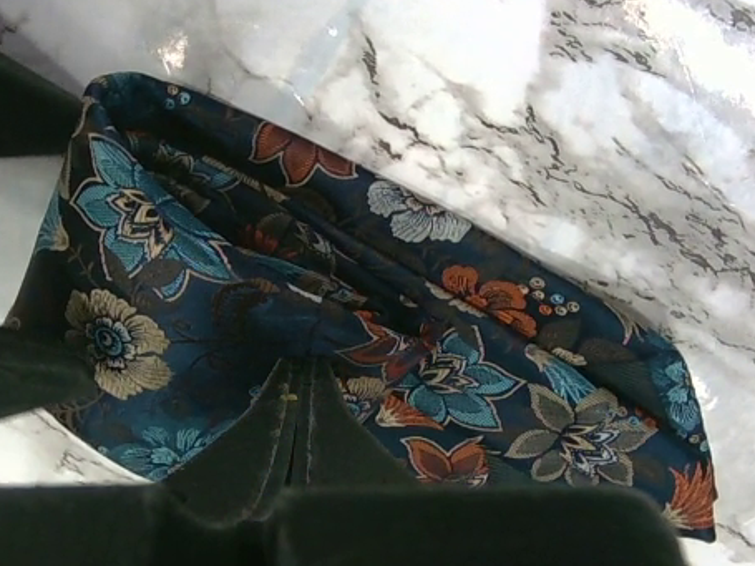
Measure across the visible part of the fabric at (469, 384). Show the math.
Actual size ≈ 17.2 cm
Edges: (37, 241), (711, 465)
Size in the image = √((711 − 37)² + (465 − 241)²) = 710 px
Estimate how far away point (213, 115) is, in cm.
15.8
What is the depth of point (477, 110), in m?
0.149
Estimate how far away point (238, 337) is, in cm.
14.6
